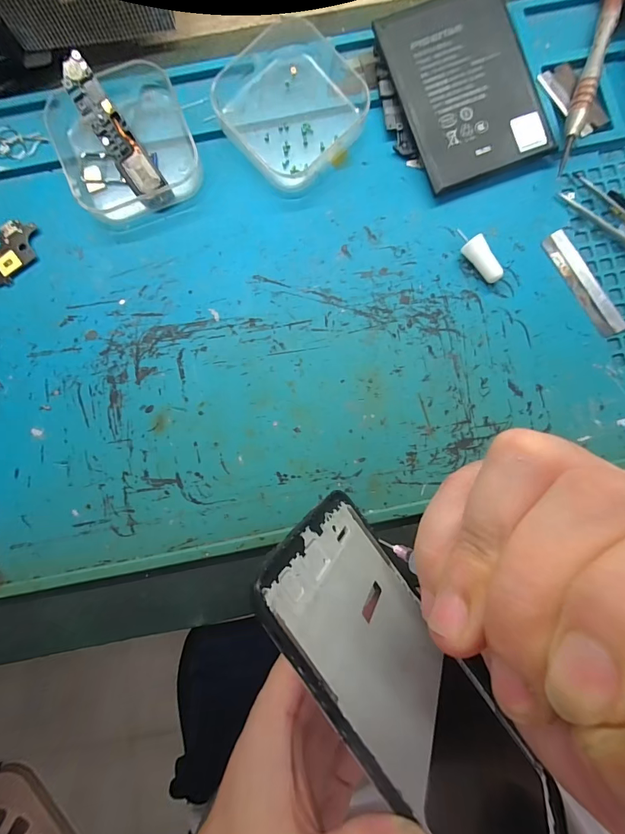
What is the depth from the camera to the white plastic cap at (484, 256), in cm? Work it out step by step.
Edges: (465, 239), (492, 284)
True size across the line of sight ≈ 2.6 cm
Size in pixels = √((492 − 465)² + (284 − 239)²) = 52 px
Focal length ≈ 380 px
Distance = focal length × true size ÷ size in pixels = 380 × 2.6 ÷ 52 = 19.0 cm
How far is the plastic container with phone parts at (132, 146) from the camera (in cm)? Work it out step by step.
Edges: (73, 50), (139, 216)
True size across the line of sight ≈ 8.7 cm
Size in pixels = √((139 − 73)² + (216 − 50)²) = 179 px
Distance = focal length × true size ÷ size in pixels = 380 × 8.7 ÷ 179 = 18.5 cm
